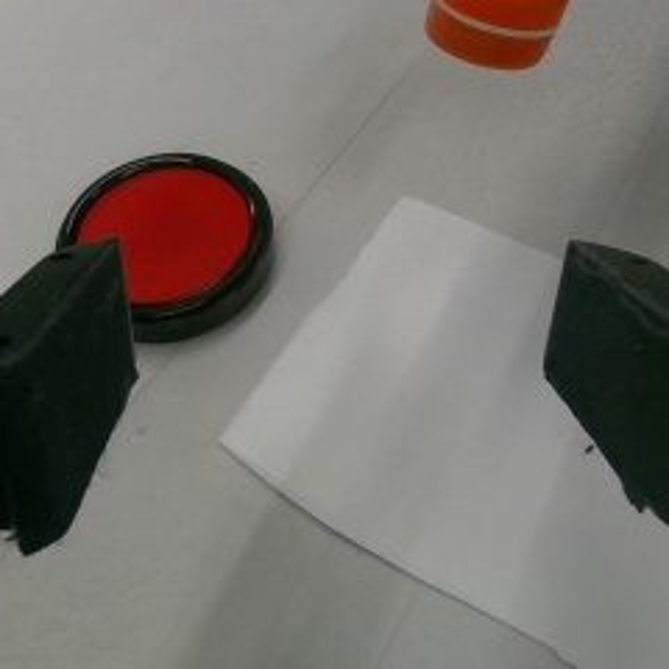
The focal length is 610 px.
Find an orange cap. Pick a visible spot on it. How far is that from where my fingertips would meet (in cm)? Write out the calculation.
Where the fingertips would meet: pixel (327, 308), depth ≈ 10.8 cm
Orange cap: pixel (494, 34), depth ≈ 11.4 cm
Forward = object depth − fingertip depth = 11.4 − 10.8 = 0.6 cm
Right of the fingertips ≈ 3.2 cm
Down from the fingertips ≈ -5.2 cm
Straight-line distance = √(forward² + right² + down²) = √(0.6² + 3.2² + (-5.2)²) = 6.1 cm
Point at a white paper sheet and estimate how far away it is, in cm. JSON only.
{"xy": [405, 425], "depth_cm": 16.6}
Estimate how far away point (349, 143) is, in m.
0.224
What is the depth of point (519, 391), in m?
0.169
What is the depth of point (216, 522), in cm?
15.5
